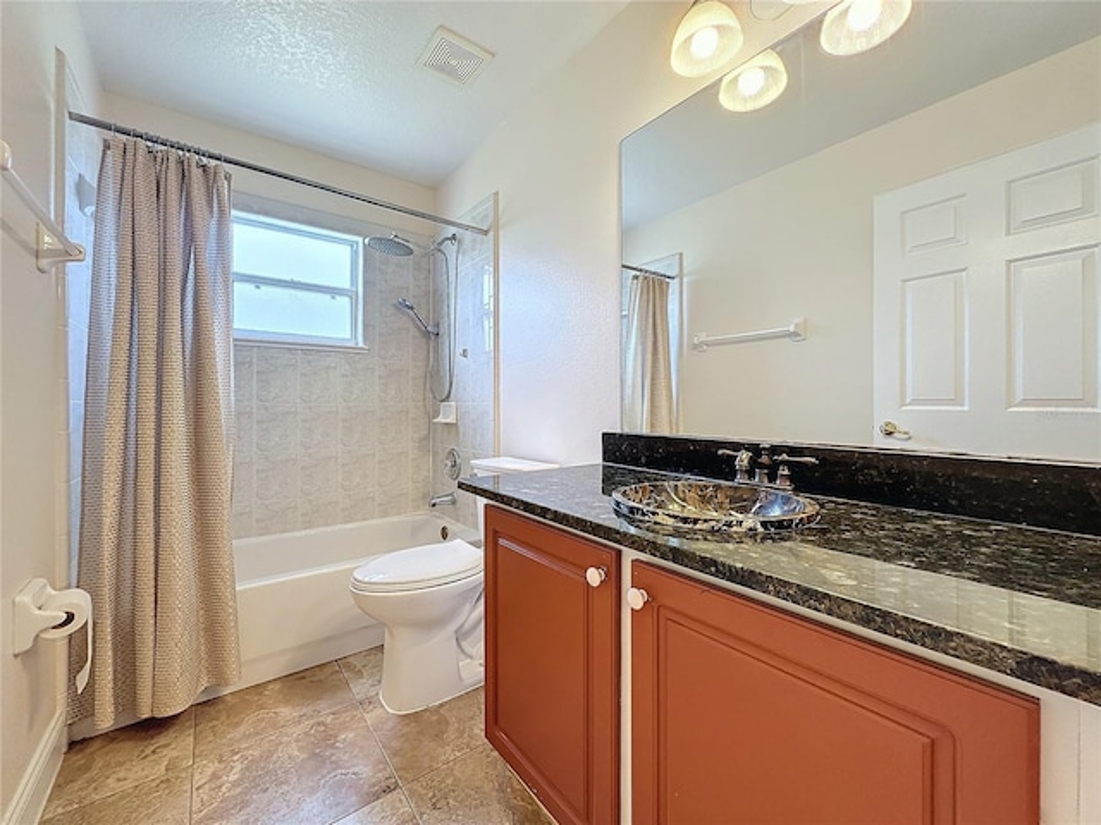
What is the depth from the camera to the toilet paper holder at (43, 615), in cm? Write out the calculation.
Edge pixels: (13, 650), (74, 610)
Actual span across the line of sight ≈ 17.3 cm
Span in pixels = √((74 − 13)² + (650 − 610)²) = 73 px
Focal length ≈ 460 px
Distance = focal length × actual span / span in pixels = 460 × 17.3 / 73 = 109.0 cm
